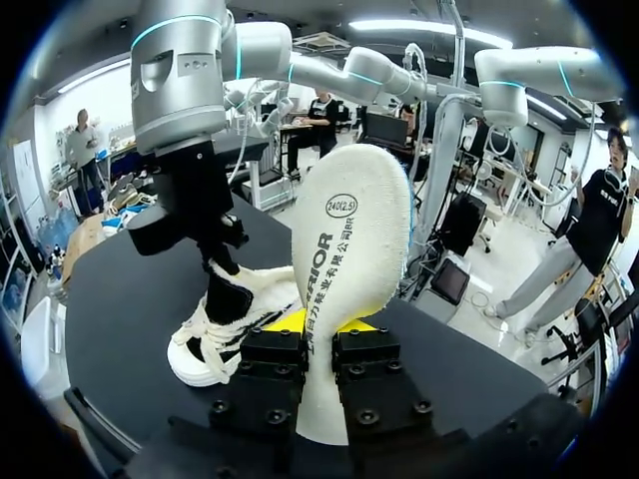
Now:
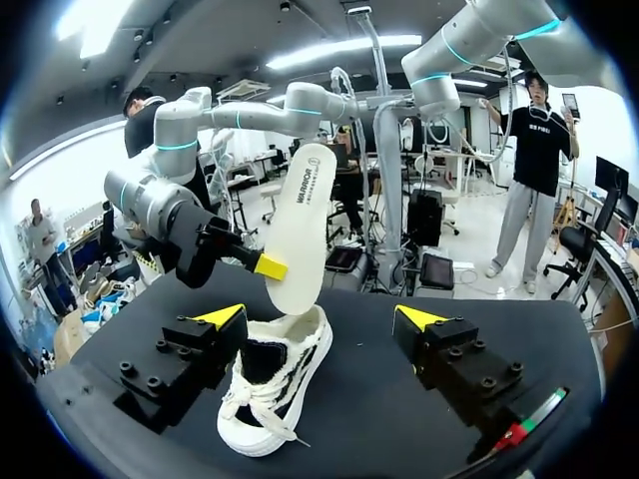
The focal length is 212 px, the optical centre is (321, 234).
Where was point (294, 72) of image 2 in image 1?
[376, 37]
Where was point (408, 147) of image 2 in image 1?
[467, 147]
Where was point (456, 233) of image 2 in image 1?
[487, 250]
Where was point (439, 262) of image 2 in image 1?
[456, 274]
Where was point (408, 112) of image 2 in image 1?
[476, 111]
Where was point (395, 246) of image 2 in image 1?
[421, 240]
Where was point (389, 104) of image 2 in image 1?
[458, 97]
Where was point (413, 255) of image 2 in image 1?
[436, 255]
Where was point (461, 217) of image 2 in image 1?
[498, 237]
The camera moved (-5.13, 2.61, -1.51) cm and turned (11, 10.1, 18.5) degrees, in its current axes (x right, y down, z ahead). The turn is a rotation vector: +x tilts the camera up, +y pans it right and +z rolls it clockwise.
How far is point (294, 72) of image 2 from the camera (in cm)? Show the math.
Same point in image 1: (376, 37)
Lens distortion: too large to triangulate
Estimated depth ≈ 344.7 cm
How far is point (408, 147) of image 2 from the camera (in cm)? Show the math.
Same point in image 1: (467, 147)
Lens distortion: too large to triangulate
Estimated depth ≈ 92.7 cm
